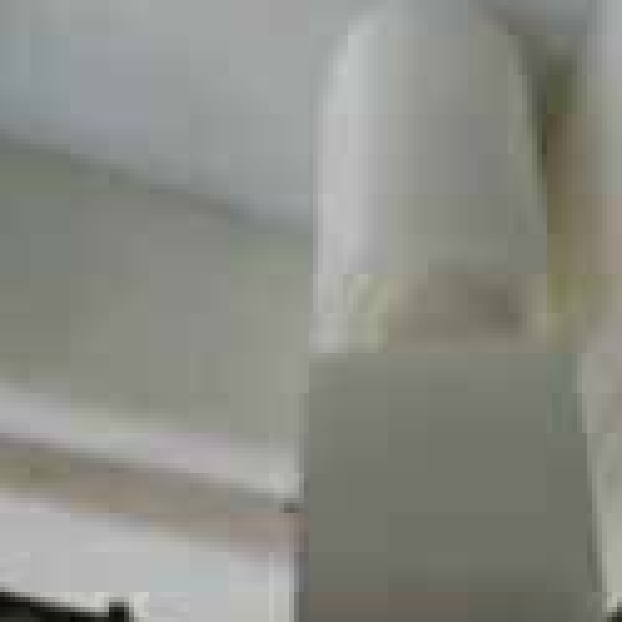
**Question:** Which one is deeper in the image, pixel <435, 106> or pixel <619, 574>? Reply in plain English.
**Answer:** pixel <619, 574>

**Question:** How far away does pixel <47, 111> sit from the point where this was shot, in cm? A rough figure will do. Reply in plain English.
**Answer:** It's about 13cm away.

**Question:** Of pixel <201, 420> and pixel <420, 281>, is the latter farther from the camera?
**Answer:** No.

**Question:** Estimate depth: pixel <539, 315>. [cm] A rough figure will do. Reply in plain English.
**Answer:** Pixel <539, 315> sits about 10cm away.

